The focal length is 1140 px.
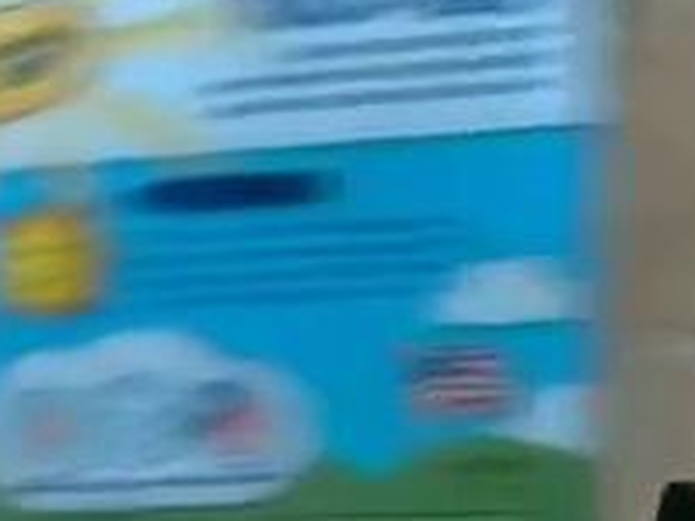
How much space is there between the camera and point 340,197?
0.347ft

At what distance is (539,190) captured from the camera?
0.349ft

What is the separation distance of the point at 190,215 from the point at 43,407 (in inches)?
0.99

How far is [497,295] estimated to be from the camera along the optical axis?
0.108 meters

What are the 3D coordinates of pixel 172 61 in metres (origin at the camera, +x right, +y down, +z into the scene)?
(-0.016, -0.018, 0.103)

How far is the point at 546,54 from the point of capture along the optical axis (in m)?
0.104

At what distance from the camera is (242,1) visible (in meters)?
0.102

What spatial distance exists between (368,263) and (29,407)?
0.121 ft

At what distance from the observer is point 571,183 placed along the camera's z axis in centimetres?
10.6

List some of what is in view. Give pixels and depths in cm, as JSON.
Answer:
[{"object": "green-blue packet", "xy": [221, 330], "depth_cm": 10.9}]

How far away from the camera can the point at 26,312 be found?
109 mm

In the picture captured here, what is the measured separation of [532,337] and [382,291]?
15 mm

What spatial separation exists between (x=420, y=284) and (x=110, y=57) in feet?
0.116

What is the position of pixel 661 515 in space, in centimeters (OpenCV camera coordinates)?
(2.9, 2.5, 11.4)

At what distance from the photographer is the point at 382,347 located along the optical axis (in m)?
0.109
